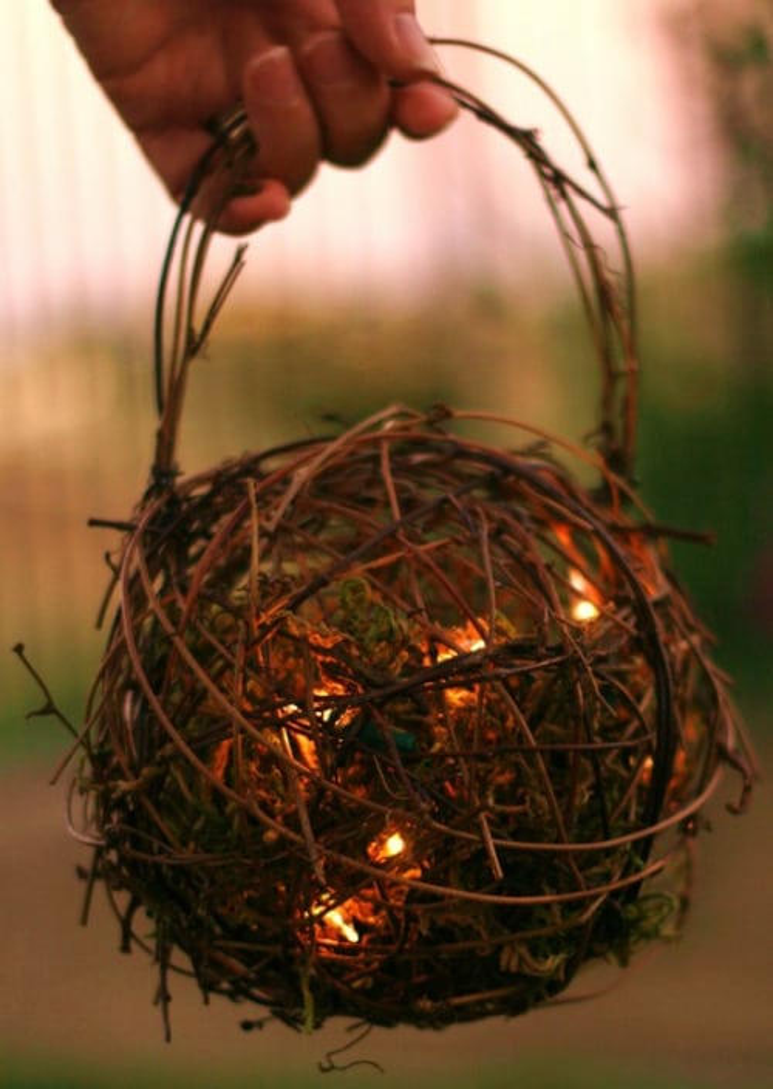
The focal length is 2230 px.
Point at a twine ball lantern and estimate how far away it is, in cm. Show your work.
Position in the image: (398, 689)
Edge pixels: (367, 1021), (459, 93)
Apparent size = √((459 − 367)² + (1021 − 93)²) = 933 px
Actual size ≈ 21.8 cm
Distance from the camera = focal length × actual size ÷ apparent size = 2230 × 21.8 ÷ 933 = 52.1 cm
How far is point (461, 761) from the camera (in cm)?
49.9
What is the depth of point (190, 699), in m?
0.524
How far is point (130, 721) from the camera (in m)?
0.535
